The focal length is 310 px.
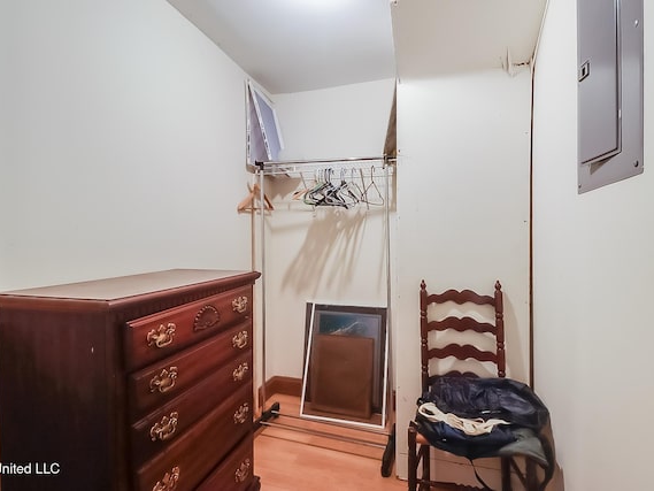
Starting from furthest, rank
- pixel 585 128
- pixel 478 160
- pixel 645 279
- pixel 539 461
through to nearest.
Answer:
pixel 478 160, pixel 539 461, pixel 585 128, pixel 645 279

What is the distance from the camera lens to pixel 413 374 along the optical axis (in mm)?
1668

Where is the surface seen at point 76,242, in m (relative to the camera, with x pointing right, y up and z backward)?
(-0.92, 0.01, -1.14)

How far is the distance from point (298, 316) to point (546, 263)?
1736mm

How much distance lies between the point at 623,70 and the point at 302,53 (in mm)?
1725

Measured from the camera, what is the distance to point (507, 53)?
1463 millimetres

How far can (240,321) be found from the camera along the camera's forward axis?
1286 mm

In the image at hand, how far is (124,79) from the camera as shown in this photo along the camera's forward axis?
132 cm

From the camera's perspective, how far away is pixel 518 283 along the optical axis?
5.07 feet

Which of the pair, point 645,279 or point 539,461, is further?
point 539,461

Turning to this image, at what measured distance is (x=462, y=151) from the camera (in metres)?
1.59

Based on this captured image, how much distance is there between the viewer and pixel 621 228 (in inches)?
29.1

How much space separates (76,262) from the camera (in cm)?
114

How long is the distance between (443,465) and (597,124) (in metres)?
1.63

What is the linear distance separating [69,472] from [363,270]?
1.86 meters

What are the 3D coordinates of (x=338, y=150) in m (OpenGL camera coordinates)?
(0.09, 0.74, -2.42)

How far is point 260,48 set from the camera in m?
1.94

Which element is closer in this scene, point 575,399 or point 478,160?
point 575,399

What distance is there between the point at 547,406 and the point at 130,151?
2074 millimetres

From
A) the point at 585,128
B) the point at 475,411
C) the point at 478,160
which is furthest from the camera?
the point at 478,160

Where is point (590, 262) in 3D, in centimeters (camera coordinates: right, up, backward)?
(76, -5, -90)

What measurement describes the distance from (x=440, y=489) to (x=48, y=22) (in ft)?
7.64
